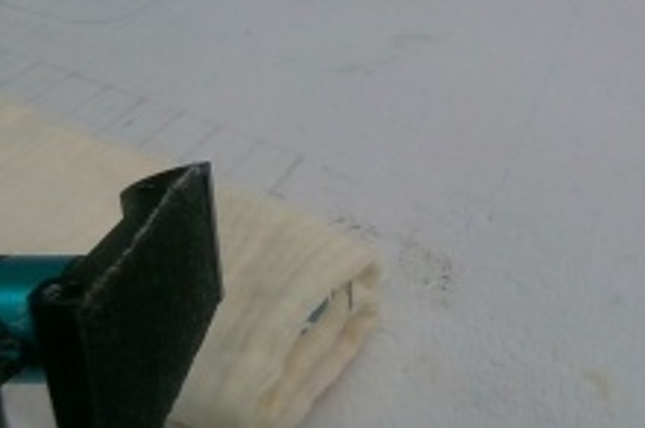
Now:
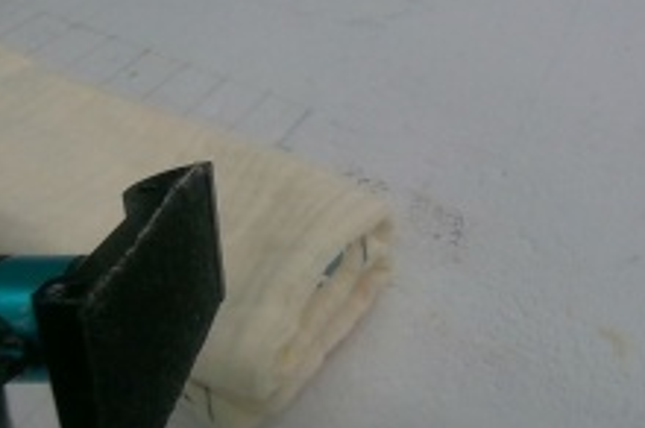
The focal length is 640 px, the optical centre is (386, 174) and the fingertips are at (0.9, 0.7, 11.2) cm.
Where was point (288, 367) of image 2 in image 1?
[273, 414]
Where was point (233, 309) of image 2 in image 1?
[219, 356]
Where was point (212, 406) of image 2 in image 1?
out of view
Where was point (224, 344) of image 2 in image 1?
[209, 390]
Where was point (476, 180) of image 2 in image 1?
[463, 224]
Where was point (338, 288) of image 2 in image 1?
[323, 335]
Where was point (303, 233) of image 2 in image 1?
[290, 279]
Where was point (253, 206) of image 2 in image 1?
[243, 253]
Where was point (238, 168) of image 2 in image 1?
[230, 215]
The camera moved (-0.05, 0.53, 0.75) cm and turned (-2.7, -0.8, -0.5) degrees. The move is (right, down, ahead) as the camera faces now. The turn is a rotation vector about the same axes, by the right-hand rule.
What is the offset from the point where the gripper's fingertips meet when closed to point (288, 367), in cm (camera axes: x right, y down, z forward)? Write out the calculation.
In image 1: (273, 414)
Lens distortion: small
With the camera's turn undone = (273, 414) rotated by (2.7, 0.8, 0.5) degrees = (282, 379)
Disparity in y = 379 - 367 = 12 px
Pixels from centre = 379 - 174 = 205 px
Depth = (focal length * move down - pixels from centre * move ahead) / disparity = (640 * 0.53 - 205 * 0.75) / 12 = (339.2 - 153.75) / 12 = 185.45 / 12 = 15.5 cm
Right of the camera = (x - centre x) * depth / focal length = (288 - 386) * 15.5 / 640 = -2.4 cm
Down from the camera = (y - centre y) * depth / focal length = (367 - 174) * 15.5 / 640 = 4.7 cm
From the fingertips = (right, down, depth) - fingertips = (-2.4, 4.7, 15.5) - (0.9, 0.7, 11.2) = (-3.3, 4.0, 4.3) cm
Would the fingertips close on that exact spot? no
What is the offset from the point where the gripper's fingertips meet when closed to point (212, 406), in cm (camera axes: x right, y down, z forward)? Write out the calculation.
In image 1: out of view, so can't triangulate
Depth by eye ≈ 15.1 cm
Right of the camera = (x - centre x) * depth / focal length = (212 - 386) * 15.1 / 640 = -4.1 cm
Down from the camera = (y - centre y) * depth / focal length = (406 - 174) * 15.1 / 640 = 5.5 cm
From the fingertips = (right, down, depth) - fingertips = (-4.1, 5.5, 15.1) - (0.9, 0.7, 11.2) = (-5.0, 4.8, 3.9) cm
Would the fingertips close on that exact spot? no
